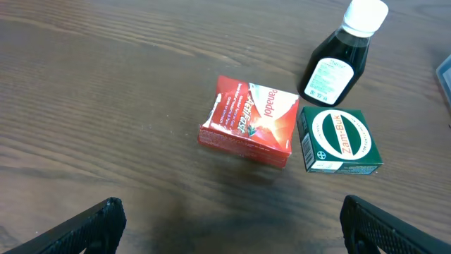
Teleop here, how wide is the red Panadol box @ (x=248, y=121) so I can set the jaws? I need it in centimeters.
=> 7.7 cm
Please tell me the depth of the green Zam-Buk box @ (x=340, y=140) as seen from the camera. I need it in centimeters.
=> 21.4 cm
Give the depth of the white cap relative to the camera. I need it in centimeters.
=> 18.7 cm
